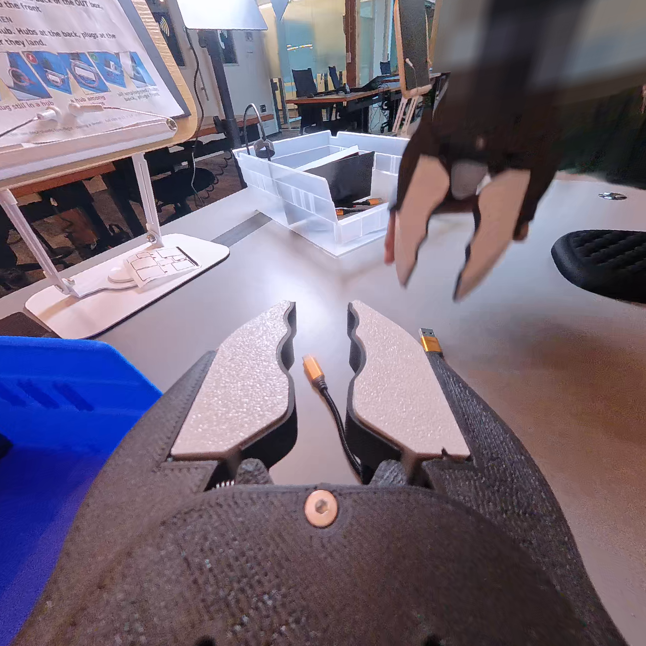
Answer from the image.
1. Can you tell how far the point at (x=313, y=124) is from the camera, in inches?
~130.4in.
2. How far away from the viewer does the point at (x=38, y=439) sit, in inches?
~7.5in.
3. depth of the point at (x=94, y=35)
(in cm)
~26.9cm.
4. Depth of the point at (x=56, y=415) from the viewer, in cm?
~16.8cm.
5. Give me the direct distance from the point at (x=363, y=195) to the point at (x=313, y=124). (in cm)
~355.3cm.
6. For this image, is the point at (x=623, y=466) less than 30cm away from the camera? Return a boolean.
True
